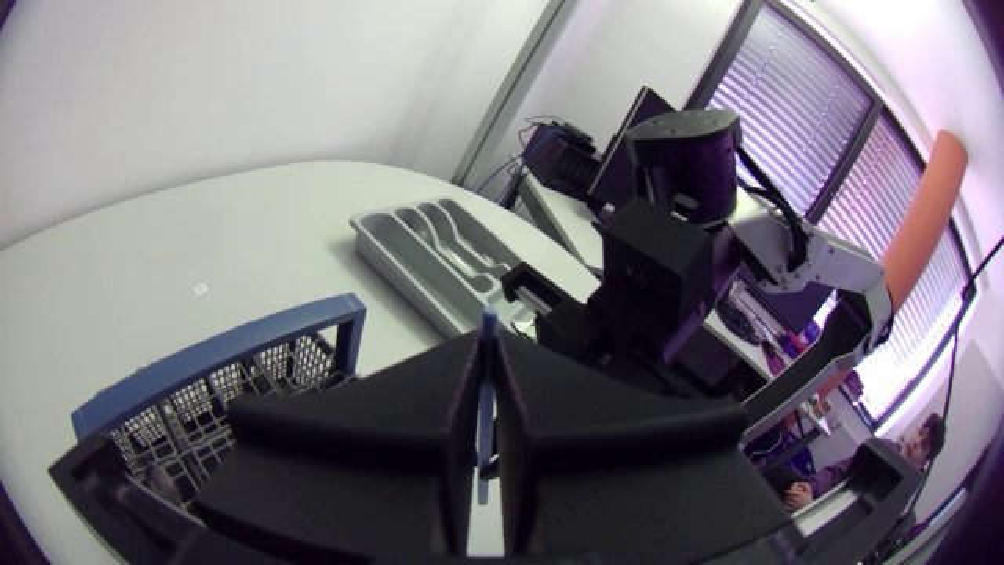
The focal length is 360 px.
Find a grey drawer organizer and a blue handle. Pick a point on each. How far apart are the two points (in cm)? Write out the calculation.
Grey drawer organizer: at (444, 277), depth ≈ 58.0 cm
Blue handle: at (276, 331), depth ≈ 16.4 cm
Difference across the image ≈ 4.3 cm
Depth difference = 58.0 - 16.4 = 41.6 cm
Straight-line distance = sqrt(difference across the image^2 + depth difference^2) = sqrt(4.3^2 + 41.6^2) = 41.8 cm
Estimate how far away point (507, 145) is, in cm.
152.6
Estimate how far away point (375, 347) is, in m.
0.45
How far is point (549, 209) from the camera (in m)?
1.21
